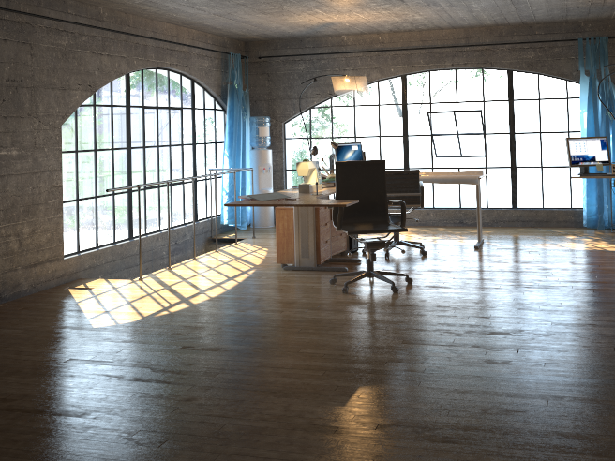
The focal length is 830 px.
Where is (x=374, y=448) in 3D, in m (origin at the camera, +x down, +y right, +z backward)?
(0.86, 0.27, -3.51)

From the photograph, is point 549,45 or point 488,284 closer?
point 488,284

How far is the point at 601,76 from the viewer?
9.85 m

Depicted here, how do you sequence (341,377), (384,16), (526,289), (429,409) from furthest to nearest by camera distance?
(384,16) → (526,289) → (341,377) → (429,409)

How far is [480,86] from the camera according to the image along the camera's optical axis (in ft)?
75.0

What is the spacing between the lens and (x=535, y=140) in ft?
69.2

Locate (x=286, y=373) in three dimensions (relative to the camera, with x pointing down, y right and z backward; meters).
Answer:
(0.74, -0.11, -4.56)

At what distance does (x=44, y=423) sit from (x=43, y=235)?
11.2ft

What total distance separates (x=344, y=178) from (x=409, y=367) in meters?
2.62

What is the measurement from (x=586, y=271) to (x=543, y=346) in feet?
8.40

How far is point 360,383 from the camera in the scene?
4344 mm

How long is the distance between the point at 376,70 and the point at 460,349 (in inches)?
251

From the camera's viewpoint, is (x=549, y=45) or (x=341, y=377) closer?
(x=341, y=377)

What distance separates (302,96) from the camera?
11.0 m

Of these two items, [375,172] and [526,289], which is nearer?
[526,289]

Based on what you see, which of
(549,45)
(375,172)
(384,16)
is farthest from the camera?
(549,45)

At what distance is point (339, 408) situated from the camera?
3.98m

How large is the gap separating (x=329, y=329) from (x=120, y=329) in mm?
1389

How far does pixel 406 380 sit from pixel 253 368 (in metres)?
0.85

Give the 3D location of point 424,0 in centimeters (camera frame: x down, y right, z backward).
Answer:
(-223, 114, -784)

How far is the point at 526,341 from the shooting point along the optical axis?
16.6ft

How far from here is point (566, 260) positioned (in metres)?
7.80

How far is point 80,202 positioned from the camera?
3333 centimetres
